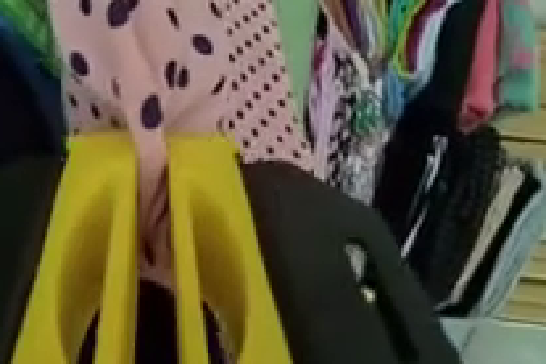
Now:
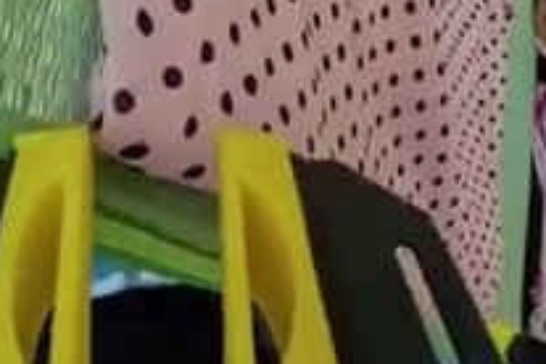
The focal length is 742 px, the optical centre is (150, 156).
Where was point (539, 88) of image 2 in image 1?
[317, 41]
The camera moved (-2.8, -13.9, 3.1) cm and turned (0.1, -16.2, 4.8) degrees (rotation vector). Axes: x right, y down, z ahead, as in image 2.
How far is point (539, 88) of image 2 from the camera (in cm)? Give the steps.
In image 1: (317, 41)
Lens distortion: too large to triangulate
Estimated depth ≈ 124.1 cm
